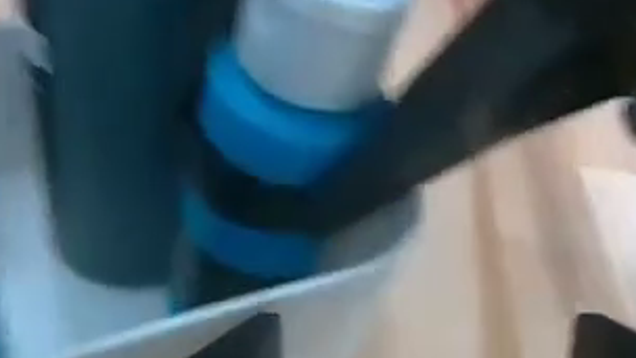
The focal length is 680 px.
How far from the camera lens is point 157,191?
18.0cm

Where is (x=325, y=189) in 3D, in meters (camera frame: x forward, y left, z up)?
(0.125, -0.002, -0.002)

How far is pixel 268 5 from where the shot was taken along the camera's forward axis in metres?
0.112

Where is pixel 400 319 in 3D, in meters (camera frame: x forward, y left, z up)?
(0.212, -0.026, -0.045)

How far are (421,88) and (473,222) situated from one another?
0.473ft

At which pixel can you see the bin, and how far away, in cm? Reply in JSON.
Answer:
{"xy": [124, 354], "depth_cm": 9.9}

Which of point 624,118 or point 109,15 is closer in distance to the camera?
point 109,15

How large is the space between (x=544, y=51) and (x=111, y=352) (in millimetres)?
83

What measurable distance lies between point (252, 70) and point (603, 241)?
0.634 feet

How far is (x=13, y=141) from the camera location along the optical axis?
22.6 centimetres

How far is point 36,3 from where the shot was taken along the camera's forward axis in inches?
6.05

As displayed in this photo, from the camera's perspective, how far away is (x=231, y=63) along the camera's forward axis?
0.122 m

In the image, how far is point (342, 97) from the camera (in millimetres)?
117

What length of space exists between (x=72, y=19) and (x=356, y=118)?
0.069 meters

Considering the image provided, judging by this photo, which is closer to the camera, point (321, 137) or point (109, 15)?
point (321, 137)

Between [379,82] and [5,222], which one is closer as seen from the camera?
[379,82]

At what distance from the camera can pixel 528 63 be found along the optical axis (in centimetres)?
11.3

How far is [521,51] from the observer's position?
0.113 meters
